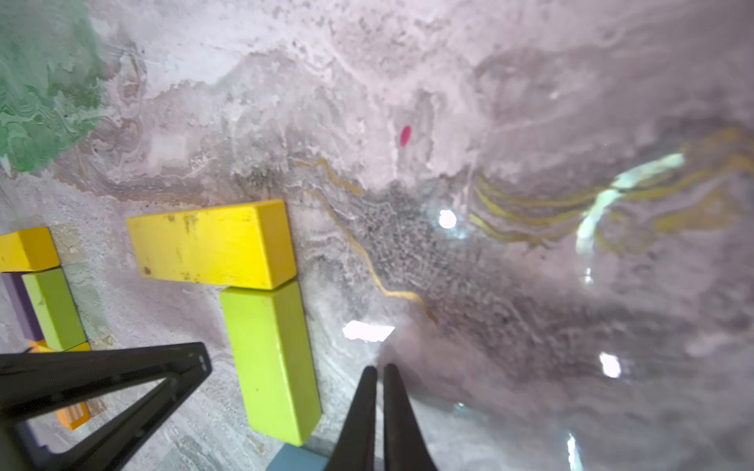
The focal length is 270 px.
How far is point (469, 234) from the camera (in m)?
0.08
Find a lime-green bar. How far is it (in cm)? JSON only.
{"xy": [265, 321], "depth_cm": 9.7}
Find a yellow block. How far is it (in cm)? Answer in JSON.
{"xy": [229, 244], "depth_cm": 9.8}
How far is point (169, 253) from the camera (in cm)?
11.6
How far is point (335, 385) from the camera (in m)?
0.11
